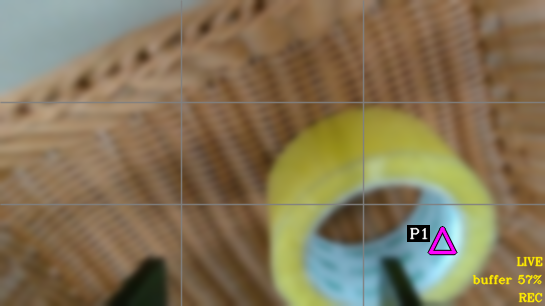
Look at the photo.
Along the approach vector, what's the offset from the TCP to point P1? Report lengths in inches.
1.9 inches.

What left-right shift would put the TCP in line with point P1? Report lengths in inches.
3.4 inches right.

